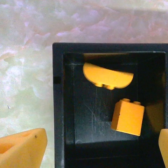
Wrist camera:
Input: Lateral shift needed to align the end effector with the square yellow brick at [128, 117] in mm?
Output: 34mm right
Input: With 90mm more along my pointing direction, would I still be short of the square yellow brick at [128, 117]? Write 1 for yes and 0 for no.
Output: 0
